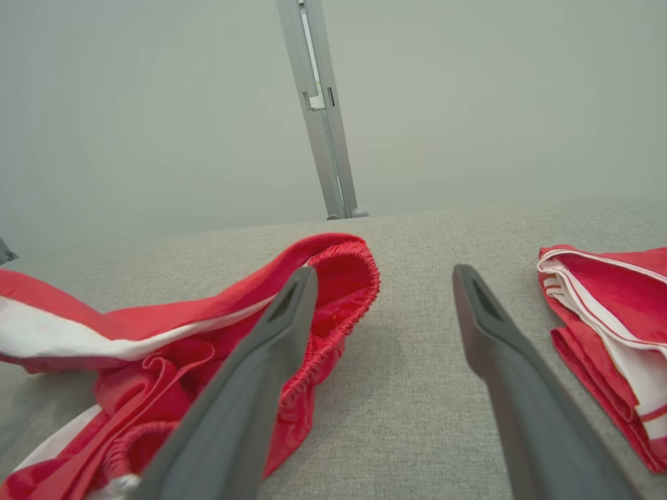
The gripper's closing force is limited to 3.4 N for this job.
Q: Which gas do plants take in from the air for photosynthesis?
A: Plants take in carbon dioxide for photosynthesis.
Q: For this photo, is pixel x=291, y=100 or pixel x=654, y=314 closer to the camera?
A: Pixel x=654, y=314 is in front.
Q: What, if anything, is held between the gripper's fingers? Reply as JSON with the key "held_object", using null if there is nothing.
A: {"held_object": null}
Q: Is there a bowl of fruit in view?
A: No, there isn't.
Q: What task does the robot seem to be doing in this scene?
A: Folding clothes
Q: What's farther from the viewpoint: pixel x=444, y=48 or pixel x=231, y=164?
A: That's pixel x=231, y=164.
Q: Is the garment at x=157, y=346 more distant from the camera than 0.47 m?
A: Nope
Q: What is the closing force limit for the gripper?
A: The closing force limit is 3.4 N.
